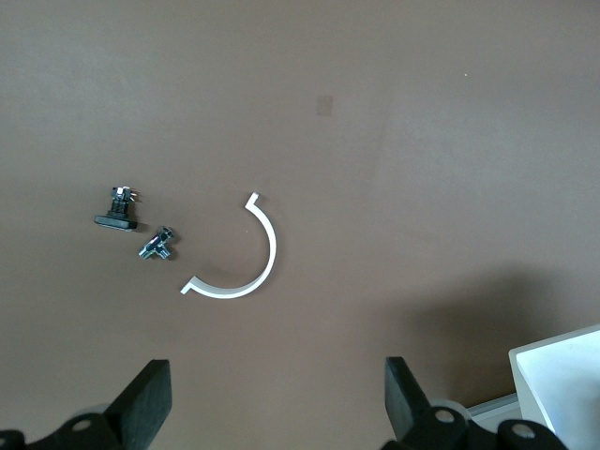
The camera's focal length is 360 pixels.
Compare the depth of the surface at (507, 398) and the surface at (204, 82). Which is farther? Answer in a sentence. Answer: The surface at (507, 398) is further.
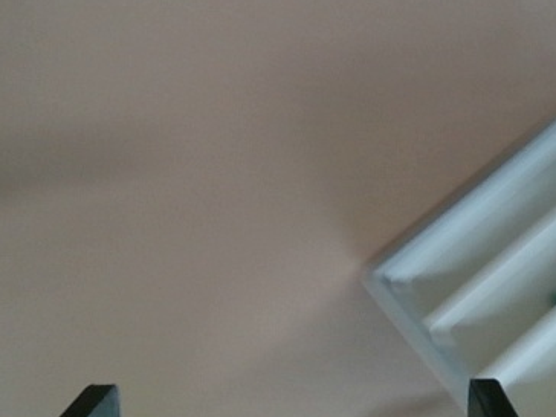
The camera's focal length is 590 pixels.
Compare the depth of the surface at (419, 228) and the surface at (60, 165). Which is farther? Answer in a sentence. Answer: The surface at (419, 228) is further.
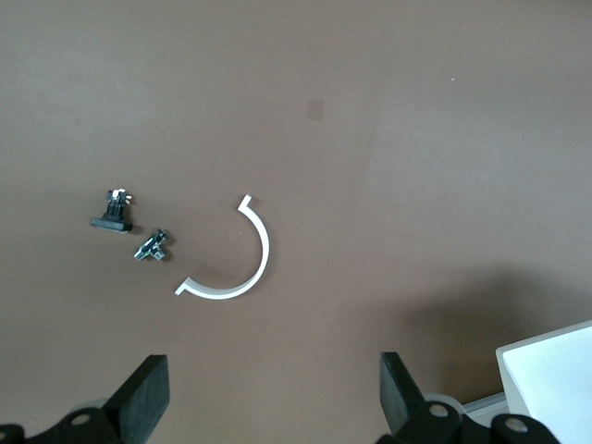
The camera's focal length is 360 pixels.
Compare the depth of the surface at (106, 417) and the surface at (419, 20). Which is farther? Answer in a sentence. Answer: The surface at (419, 20) is further.
